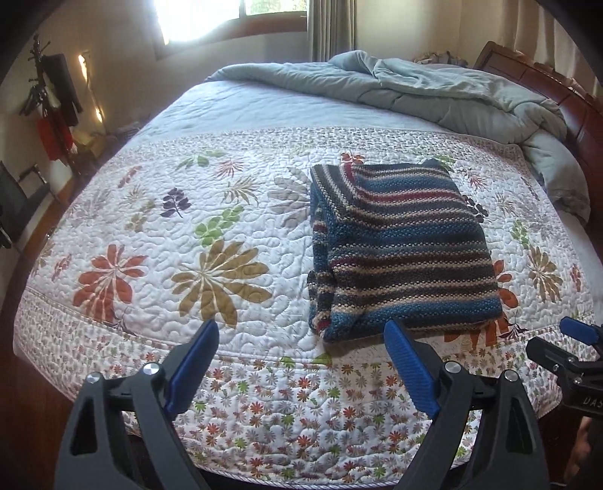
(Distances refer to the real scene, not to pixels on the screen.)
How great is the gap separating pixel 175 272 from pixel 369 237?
10.65 inches

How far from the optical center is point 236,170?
46.7 centimetres

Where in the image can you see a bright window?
(234, 14)

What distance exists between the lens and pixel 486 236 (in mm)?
328

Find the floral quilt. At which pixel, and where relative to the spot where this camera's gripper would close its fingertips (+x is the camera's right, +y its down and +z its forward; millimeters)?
(211, 241), offset (-139, -58, 204)

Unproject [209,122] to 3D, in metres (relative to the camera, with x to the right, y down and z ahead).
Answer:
(-0.346, -0.499, 0.707)

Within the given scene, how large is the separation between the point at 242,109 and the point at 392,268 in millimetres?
870

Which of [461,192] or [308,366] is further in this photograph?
[461,192]

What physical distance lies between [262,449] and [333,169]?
1.227ft

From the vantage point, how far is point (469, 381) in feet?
0.20

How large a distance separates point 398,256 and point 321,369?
0.512ft

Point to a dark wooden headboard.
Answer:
(557, 87)

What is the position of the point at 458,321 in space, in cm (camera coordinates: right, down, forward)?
(18.4, 7.7, 21.9)

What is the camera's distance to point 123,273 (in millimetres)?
300

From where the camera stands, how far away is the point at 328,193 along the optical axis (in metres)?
0.29

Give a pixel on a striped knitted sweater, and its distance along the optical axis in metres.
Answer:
(399, 245), 0.259 metres

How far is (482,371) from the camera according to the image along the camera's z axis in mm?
205

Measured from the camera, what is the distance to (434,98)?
1.893 feet

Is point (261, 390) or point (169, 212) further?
point (169, 212)

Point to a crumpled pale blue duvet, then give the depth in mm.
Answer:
(433, 90), 559 mm

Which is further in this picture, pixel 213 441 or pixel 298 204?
pixel 298 204

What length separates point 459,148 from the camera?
518mm
